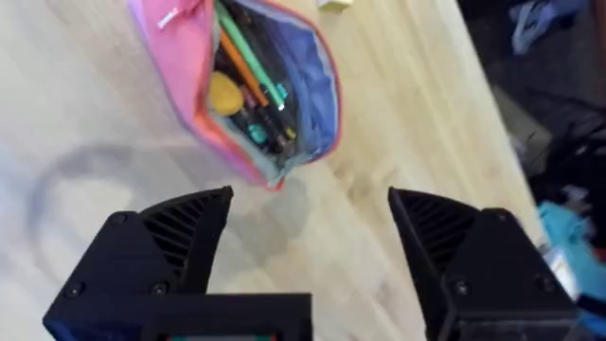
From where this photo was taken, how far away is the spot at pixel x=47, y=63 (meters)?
0.28 m.
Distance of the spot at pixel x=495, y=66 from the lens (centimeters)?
Its depth is about 187 cm.
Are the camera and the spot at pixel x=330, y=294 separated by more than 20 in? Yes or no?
No.
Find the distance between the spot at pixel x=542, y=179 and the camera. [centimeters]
Roughly 208 cm from the viewpoint.
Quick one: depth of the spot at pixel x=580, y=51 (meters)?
That's 2.34 m.
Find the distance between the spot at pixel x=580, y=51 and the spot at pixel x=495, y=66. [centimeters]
Best guess: 99 cm.
